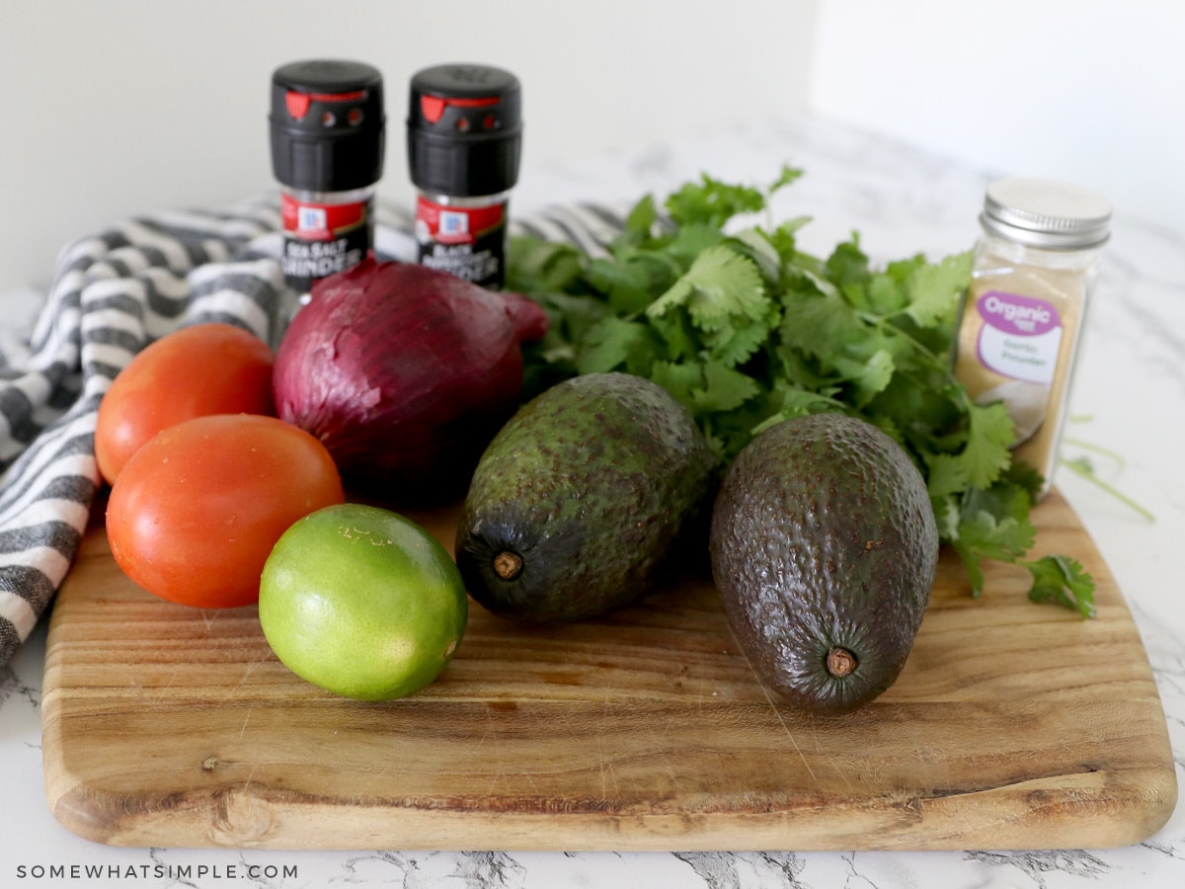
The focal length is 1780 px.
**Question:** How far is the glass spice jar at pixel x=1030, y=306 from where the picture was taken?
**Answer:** I'd estimate 582 millimeters.

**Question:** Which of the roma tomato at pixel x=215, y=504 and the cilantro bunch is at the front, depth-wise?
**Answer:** Closer: the roma tomato

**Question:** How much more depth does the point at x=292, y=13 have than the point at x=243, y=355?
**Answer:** That's about 166 millimeters.

